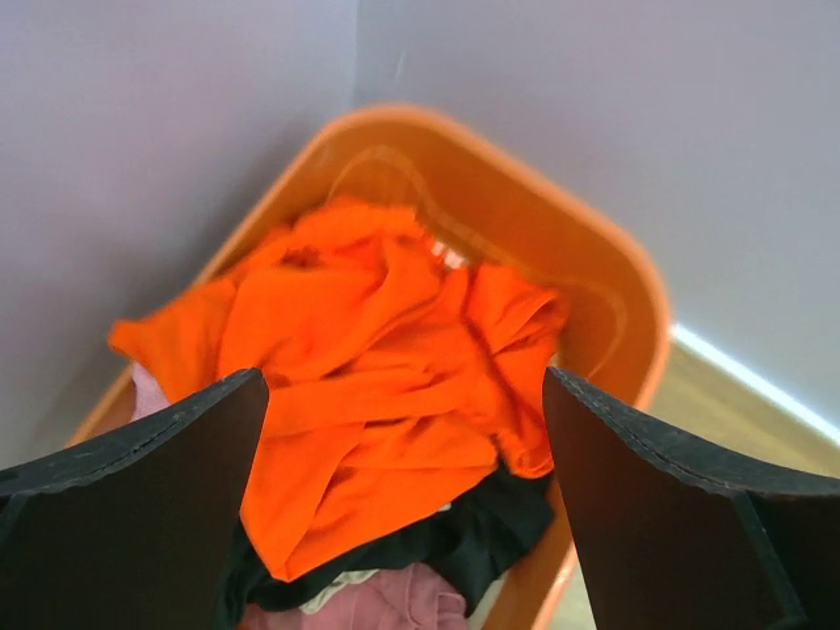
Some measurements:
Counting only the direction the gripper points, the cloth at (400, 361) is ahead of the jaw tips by 96 mm.
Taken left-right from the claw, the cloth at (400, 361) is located 8 mm left.
